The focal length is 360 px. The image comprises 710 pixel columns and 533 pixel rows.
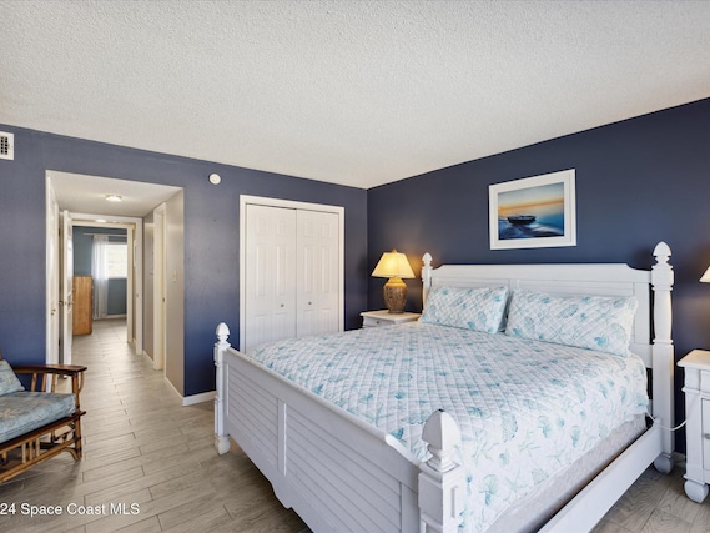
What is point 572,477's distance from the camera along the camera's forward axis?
1.62 m

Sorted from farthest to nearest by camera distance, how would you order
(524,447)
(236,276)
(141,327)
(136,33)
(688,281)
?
1. (141,327)
2. (236,276)
3. (688,281)
4. (136,33)
5. (524,447)

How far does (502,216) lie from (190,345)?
3.26 meters

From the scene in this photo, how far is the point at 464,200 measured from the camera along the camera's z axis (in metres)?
3.71

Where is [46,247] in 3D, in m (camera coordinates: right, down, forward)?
(-2.43, -0.15, 2.97)

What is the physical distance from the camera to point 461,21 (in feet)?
5.15

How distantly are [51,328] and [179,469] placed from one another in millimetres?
1881

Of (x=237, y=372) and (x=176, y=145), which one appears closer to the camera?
(x=237, y=372)

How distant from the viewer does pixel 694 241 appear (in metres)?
2.28

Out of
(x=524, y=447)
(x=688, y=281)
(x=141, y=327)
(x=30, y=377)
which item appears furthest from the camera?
(x=141, y=327)

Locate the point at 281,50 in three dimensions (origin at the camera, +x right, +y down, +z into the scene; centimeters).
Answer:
(-36, -107, 181)

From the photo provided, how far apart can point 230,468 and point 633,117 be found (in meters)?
3.72

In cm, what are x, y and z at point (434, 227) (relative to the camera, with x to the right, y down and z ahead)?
(91, -44, 405)

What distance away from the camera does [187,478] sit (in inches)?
90.7

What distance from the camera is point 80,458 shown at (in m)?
2.57

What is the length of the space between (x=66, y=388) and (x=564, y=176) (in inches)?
227

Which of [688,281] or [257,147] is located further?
[257,147]

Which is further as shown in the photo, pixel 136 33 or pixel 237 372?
pixel 237 372

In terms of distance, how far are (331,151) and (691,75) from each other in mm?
2535

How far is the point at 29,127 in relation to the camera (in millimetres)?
2879

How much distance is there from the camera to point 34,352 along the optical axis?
9.48 feet

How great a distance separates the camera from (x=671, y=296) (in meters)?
2.36

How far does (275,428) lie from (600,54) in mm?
2546
